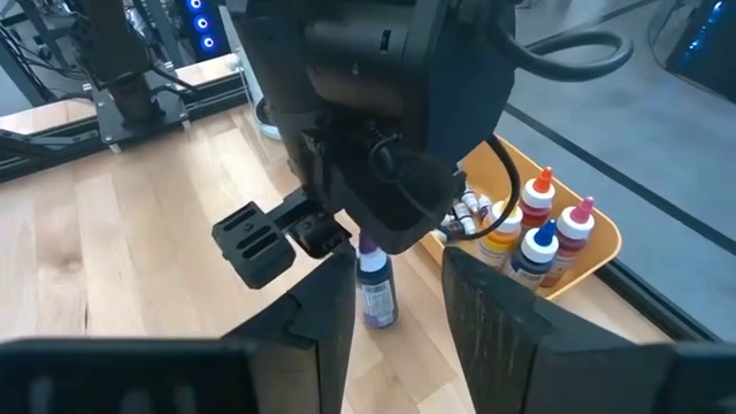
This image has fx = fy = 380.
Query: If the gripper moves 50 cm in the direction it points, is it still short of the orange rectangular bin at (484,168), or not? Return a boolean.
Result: false
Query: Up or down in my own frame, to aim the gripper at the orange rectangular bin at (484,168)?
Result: down
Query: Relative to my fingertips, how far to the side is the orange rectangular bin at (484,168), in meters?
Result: right 0.134 m
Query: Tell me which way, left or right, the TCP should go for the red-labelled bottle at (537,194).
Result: right
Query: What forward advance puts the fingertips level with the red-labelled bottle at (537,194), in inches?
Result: 9.3 in
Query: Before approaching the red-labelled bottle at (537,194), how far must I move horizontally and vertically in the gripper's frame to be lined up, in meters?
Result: right 0.149 m, then down 0.059 m
